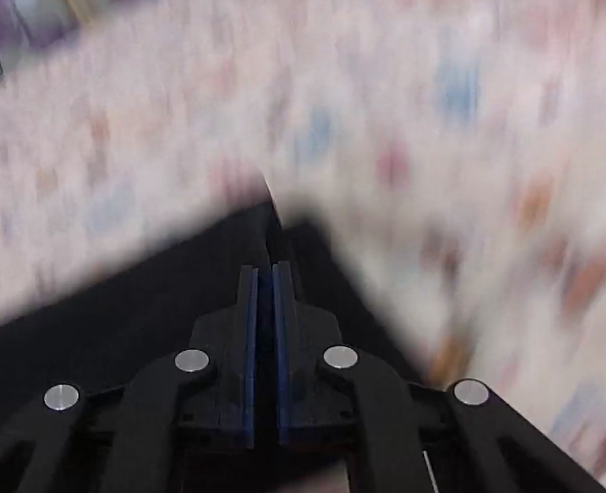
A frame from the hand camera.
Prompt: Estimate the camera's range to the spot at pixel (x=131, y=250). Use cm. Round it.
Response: About 27 centimeters from the camera.

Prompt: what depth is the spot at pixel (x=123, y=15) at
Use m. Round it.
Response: It's roughly 0.89 meters from the lens.

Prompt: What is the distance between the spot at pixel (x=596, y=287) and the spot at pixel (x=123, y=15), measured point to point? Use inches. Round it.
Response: It's about 44 inches.

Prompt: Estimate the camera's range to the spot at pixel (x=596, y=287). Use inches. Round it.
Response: It's 6 inches away.

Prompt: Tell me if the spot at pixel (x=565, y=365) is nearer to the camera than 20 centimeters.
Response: Yes

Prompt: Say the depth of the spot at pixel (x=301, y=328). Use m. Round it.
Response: I'd say 0.10 meters.

